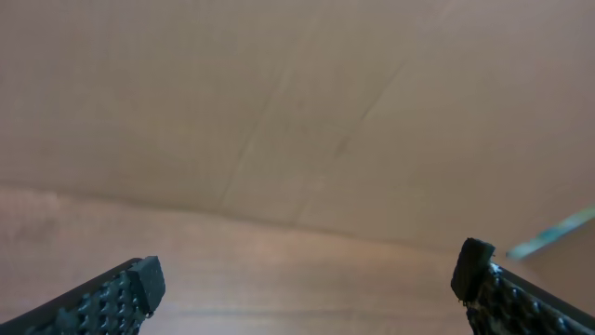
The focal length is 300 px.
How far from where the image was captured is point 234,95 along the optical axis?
0.39 metres

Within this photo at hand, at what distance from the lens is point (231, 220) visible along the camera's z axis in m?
0.54

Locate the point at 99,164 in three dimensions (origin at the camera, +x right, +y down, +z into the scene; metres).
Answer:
(-0.280, -0.006, 0.424)

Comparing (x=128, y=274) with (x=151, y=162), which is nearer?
(x=128, y=274)

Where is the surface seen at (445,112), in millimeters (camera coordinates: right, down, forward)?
(226, -86, 460)

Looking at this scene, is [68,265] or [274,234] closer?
[68,265]

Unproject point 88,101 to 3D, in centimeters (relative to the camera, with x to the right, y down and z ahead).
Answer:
(-25.3, -8.0, 36.2)

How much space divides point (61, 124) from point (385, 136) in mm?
445

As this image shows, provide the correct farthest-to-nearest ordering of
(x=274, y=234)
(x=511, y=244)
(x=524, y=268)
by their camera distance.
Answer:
(x=524, y=268) → (x=511, y=244) → (x=274, y=234)

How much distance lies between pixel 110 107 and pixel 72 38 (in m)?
0.08

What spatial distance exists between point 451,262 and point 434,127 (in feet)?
1.38

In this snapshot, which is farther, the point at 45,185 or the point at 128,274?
the point at 45,185

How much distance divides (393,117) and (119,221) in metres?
0.44

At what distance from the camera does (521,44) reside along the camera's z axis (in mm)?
401

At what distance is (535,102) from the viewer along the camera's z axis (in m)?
0.47

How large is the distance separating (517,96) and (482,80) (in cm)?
7.9

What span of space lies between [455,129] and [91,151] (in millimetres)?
543

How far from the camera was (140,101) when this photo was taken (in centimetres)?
37.2

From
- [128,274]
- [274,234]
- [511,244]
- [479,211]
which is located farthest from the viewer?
[511,244]

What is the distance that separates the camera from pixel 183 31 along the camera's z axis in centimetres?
32.6

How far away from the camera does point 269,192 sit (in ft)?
1.69

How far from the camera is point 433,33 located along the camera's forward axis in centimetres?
37.2

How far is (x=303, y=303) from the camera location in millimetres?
486
